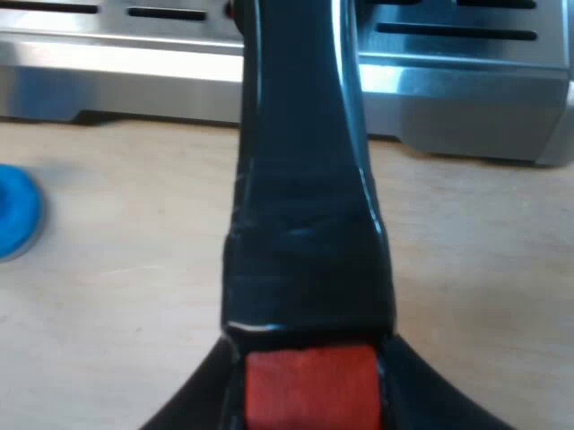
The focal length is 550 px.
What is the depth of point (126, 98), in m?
0.254
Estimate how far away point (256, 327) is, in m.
0.081
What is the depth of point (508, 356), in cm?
24.7
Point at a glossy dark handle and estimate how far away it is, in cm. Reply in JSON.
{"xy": [305, 179], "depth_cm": 8.8}
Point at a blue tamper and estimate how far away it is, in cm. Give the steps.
Pixel: (13, 210)
Endpoints: (23, 168), (23, 252)
Size in pixels = 252 - 168 = 84 px
Real size ~ 4.2 cm
Distance from the camera = focal length * real size / size in pixels = 550 * 4.2 / 84 = 27.5 cm
